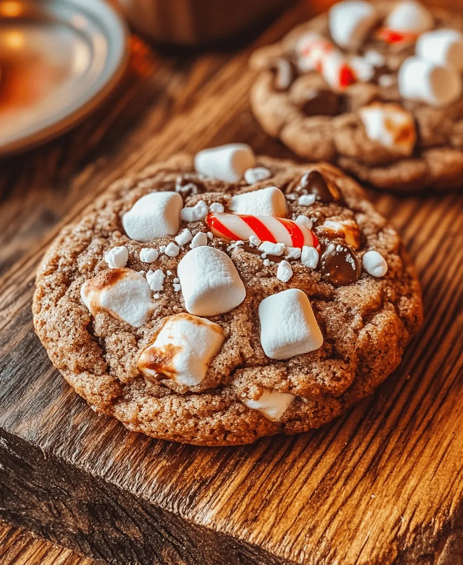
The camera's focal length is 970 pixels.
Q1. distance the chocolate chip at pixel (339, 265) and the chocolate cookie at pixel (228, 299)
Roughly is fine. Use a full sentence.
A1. Measured in 3D, the distance from the chocolate chip at pixel (339, 265) to the chocolate cookie at pixel (228, 299) is 3 centimetres.

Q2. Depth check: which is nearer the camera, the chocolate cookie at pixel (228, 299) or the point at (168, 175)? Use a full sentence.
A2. Between the chocolate cookie at pixel (228, 299) and the point at (168, 175), the one that comes first in depth is the chocolate cookie at pixel (228, 299).

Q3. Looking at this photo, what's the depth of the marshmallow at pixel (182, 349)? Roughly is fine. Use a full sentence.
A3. The estimated depth of the marshmallow at pixel (182, 349) from the camera is 20 centimetres.

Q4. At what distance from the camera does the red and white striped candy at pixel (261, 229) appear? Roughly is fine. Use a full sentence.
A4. Measured from the camera, the red and white striped candy at pixel (261, 229) is 22 centimetres away.

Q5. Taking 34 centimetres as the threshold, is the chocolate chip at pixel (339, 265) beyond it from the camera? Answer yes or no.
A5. no

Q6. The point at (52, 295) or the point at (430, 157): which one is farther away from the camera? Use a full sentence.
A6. Looking at the point at (52, 295) and the point at (430, 157), the one further back is the point at (430, 157).

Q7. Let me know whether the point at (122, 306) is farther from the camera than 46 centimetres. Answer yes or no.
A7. no

